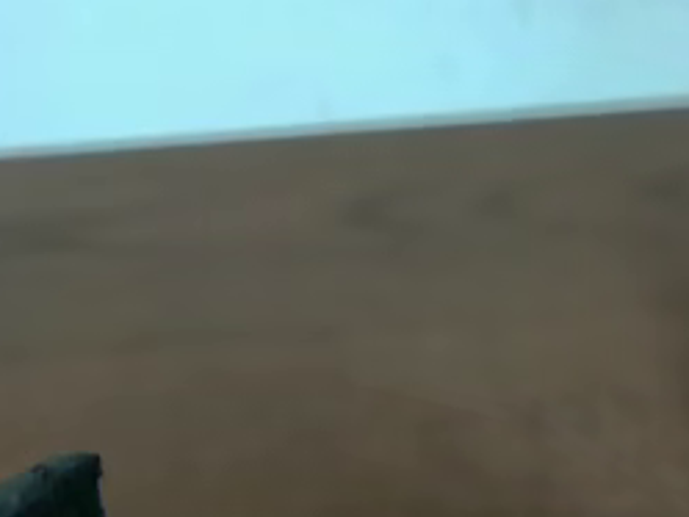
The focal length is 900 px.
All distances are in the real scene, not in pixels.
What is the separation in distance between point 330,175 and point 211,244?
0.092 metres

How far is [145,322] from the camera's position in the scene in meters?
0.536

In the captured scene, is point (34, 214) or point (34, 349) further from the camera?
point (34, 214)

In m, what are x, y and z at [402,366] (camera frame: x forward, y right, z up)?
(0.478, 0.032, -0.056)

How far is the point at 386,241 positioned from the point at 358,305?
0.055 metres

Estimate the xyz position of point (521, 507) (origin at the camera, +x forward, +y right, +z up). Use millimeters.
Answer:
(403, 80, -111)

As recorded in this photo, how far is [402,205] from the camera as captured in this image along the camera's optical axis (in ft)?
1.900

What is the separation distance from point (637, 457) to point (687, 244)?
0.157 metres

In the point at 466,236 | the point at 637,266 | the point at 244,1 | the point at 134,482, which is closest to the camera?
the point at 134,482

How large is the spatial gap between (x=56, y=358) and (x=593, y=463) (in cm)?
29.2

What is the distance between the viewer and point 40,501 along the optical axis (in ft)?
0.298

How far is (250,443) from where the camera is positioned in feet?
1.504

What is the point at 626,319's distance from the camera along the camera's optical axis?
475 millimetres

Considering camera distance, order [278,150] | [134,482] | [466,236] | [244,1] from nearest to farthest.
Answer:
[134,482] → [466,236] → [244,1] → [278,150]

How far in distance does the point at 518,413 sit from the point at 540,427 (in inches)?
0.53

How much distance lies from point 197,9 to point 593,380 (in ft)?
1.172

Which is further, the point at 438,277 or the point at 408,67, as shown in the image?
the point at 408,67

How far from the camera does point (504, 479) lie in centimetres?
41.4

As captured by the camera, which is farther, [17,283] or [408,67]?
[408,67]

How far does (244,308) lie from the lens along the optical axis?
53.1 centimetres

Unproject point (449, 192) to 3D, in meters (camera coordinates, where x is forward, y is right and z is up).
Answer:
(0.582, 0.069, 0.043)

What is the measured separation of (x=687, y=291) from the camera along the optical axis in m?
0.481

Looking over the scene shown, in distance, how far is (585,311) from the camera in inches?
19.05
